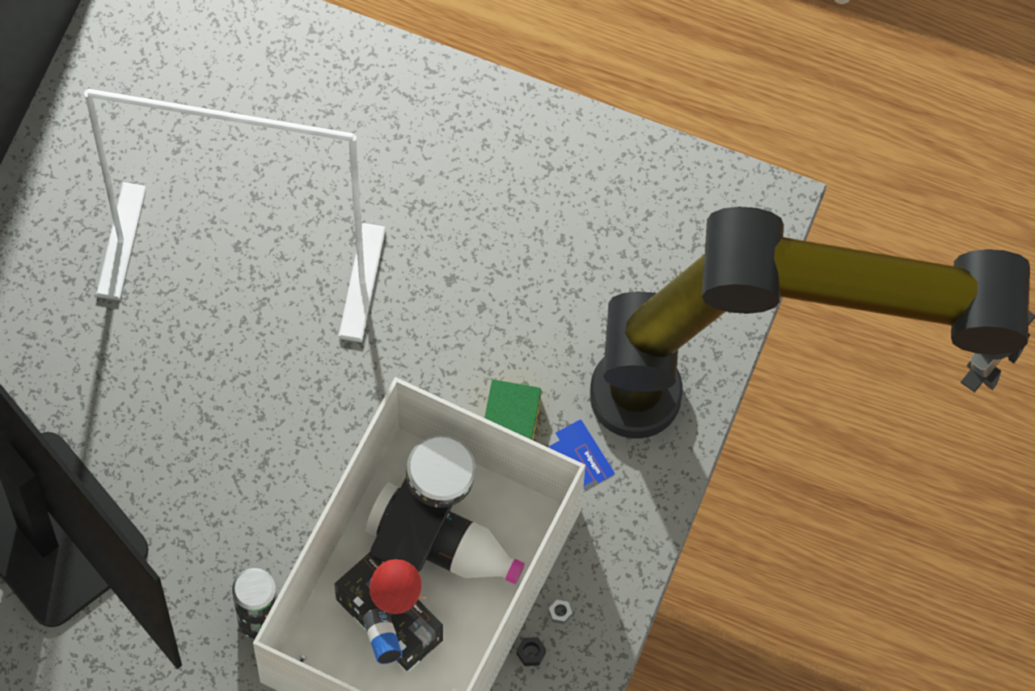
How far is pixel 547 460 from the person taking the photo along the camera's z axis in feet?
15.017

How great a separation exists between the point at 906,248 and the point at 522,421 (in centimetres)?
111.2

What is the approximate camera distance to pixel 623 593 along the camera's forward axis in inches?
183.44

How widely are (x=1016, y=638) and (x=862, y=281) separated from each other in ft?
4.108

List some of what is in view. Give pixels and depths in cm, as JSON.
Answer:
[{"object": "can", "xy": [441, 471], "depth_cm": 457.5}]

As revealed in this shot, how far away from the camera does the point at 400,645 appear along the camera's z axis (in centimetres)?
455.6

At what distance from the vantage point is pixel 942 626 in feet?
17.737

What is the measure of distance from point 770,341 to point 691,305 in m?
1.197

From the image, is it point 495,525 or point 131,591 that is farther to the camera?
point 495,525

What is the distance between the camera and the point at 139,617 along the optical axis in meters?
4.461

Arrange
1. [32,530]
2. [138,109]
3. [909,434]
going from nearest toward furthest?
[32,530] → [138,109] → [909,434]

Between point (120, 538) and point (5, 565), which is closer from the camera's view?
point (120, 538)

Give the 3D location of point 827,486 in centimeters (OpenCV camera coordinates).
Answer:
(45.8, 20.8, 548.2)

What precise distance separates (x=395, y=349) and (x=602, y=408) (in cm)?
28.2

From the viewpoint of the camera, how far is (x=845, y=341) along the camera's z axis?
219.13 inches

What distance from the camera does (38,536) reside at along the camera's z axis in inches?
180.35

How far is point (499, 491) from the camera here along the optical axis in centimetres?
470.3

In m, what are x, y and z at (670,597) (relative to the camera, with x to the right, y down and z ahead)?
(0.224, 0.368, 5.417)
